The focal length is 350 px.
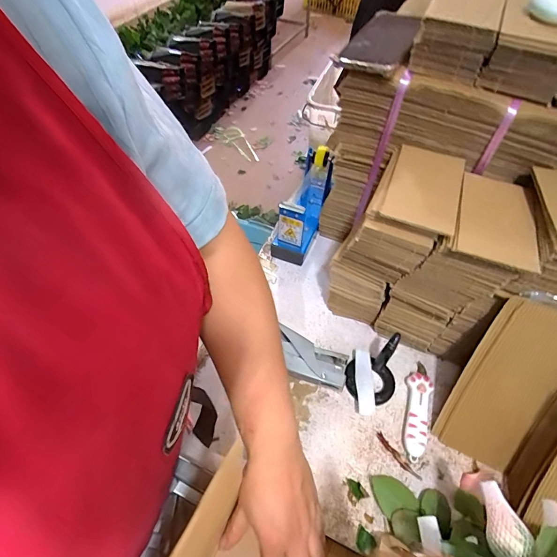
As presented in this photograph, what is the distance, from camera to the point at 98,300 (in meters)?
0.157

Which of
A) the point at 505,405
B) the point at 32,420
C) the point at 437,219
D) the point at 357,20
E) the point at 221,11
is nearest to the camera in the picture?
the point at 32,420

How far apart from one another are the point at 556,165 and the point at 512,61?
0.435 feet

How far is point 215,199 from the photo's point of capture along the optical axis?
27.8 cm

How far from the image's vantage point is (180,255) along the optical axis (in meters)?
0.222

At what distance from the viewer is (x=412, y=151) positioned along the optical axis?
45.5 cm

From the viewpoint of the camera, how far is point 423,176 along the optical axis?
41.5 centimetres

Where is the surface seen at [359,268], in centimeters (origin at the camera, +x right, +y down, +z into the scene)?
(10.7, -1.3, 46.3)

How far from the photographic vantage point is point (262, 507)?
317mm

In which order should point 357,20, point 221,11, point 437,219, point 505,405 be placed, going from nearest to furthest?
1. point 437,219
2. point 505,405
3. point 357,20
4. point 221,11

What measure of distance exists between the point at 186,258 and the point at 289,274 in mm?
382

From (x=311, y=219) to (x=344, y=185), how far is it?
135 millimetres

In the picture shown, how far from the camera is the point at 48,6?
158mm

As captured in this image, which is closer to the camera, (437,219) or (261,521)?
(261,521)

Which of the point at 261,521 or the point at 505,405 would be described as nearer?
the point at 261,521

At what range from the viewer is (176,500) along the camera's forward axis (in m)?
0.400

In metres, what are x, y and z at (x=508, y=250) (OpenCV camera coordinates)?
(0.228, -0.028, 0.349)

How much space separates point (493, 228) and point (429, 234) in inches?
2.40

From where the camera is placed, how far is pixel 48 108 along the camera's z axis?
15.5cm

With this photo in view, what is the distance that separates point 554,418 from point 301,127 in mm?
2618

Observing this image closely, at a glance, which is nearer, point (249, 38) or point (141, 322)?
point (141, 322)

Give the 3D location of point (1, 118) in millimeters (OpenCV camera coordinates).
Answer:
(-110, -64, 140)

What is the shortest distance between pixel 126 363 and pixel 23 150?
0.101 m
